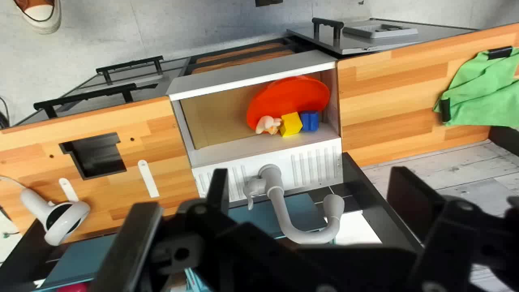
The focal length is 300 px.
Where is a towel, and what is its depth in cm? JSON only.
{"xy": [482, 95], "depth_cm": 64.8}
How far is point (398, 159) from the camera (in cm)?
70.4
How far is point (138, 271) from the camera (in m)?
0.082
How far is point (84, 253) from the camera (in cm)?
60.4
